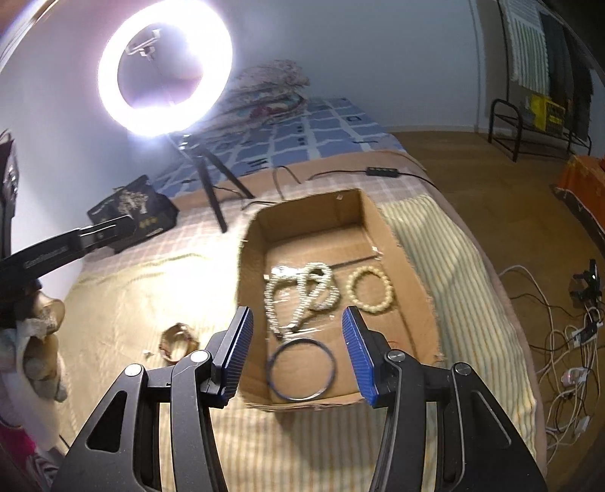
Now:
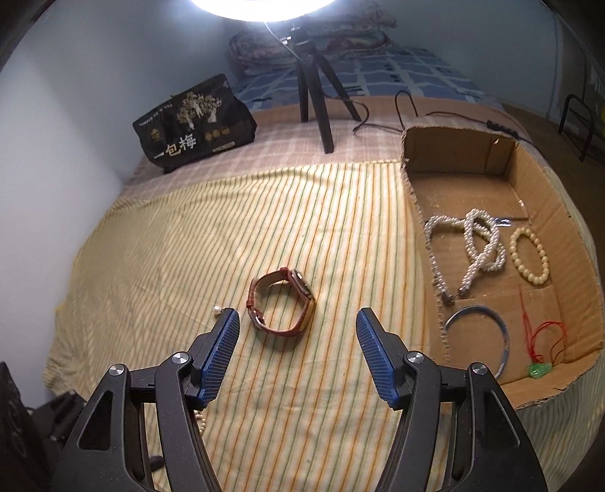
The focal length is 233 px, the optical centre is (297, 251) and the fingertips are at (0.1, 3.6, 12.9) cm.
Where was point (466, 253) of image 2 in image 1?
[299, 299]
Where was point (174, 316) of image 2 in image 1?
[123, 359]
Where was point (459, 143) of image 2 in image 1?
[306, 209]
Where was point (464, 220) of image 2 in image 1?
[301, 274]
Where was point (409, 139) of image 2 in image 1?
[260, 219]
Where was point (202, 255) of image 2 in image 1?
[139, 317]
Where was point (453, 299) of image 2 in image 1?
[281, 335]
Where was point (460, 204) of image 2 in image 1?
[305, 260]
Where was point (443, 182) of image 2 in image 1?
[296, 244]
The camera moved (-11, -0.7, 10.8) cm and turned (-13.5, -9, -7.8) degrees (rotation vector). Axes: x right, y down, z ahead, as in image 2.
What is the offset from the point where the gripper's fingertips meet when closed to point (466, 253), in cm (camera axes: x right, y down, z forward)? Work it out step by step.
Same point in image 1: (299, 299)
Lens distortion: too large to triangulate
Depth by eye ≈ 17.4 cm
Right of the camera ≈ 15.6 cm
Down from the camera ≈ 0.2 cm
From the fingertips = (right, down, depth) − fingertips = (15.6, 0.2, 17.4) − (0.1, 3.6, 12.9) = (15.5, -3.4, 4.5) cm
Between the fingers? no
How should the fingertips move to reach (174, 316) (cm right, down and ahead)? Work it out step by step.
Same point in image 1: (123, 359)
Lens distortion: too large to triangulate
Depth by eye ≈ 22.9 cm
Right of the camera ≈ -13.9 cm
Down from the camera ≈ 7.3 cm
From the fingertips = (right, down, depth) − fingertips = (-13.9, 7.3, 22.9) − (0.1, 3.6, 12.9) = (-14.0, 3.7, 10.0) cm
Between the fingers? no
